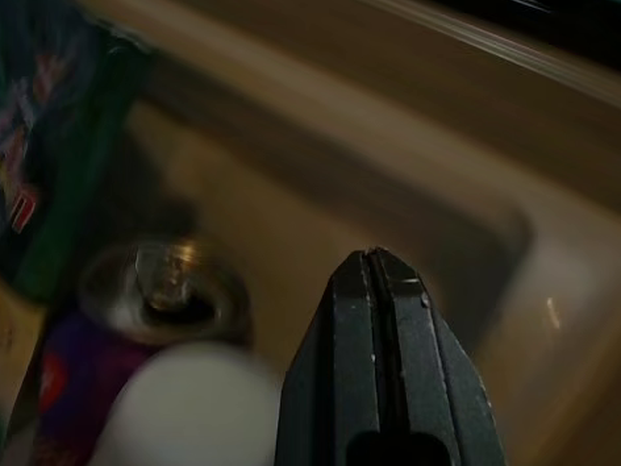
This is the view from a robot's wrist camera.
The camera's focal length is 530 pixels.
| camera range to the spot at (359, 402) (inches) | 2.8 |
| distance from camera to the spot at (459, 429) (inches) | 2.7 |
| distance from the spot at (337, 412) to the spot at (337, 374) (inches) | 0.2 |
